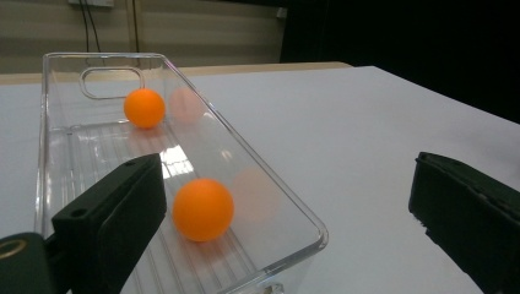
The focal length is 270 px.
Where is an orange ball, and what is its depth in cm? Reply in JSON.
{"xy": [202, 211], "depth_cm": 15.9}
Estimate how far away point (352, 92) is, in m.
0.496
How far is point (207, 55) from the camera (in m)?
1.610
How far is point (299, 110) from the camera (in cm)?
39.1
